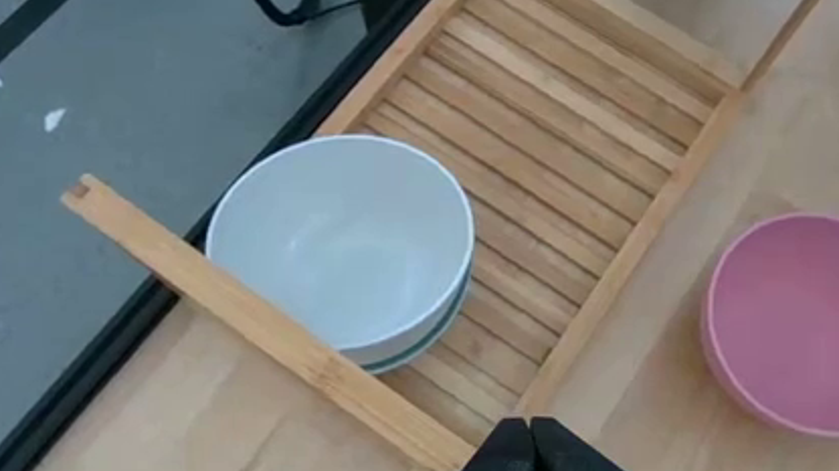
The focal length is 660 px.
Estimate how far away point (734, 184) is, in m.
0.519
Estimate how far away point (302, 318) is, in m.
0.399
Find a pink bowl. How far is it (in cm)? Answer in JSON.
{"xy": [819, 336], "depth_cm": 47.5}
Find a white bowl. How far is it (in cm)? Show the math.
Location: (342, 225)
Edges: (259, 164), (454, 305)
Size in pixels = √((454 − 259)² + (305 − 164)²) = 241 px
True size ≈ 14.4 cm
Depth = focal length × true size ÷ size in pixels = 660 × 14.4 ÷ 241 = 39.4 cm
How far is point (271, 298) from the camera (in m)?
0.395
